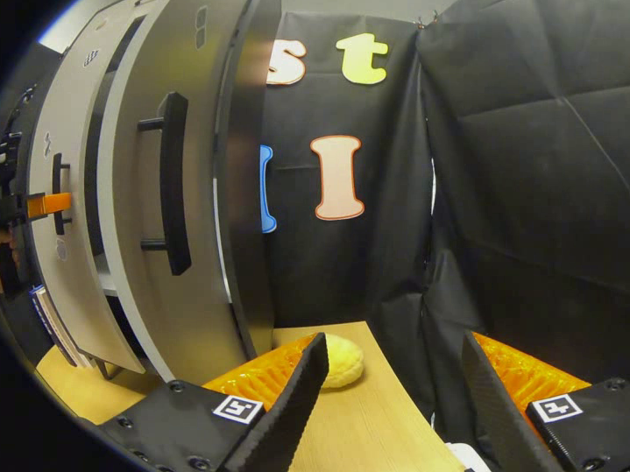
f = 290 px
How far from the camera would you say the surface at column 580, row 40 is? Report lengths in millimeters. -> It's roughly 101mm from the lens.
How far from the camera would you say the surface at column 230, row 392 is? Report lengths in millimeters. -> It's roughly 87mm from the lens.
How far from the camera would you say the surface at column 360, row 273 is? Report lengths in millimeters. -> It's roughly 447mm from the lens.
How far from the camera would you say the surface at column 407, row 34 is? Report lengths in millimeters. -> It's roughly 378mm from the lens.
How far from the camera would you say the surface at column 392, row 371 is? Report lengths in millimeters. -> It's roughly 272mm from the lens.
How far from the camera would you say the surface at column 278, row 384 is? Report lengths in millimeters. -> It's roughly 96mm from the lens.
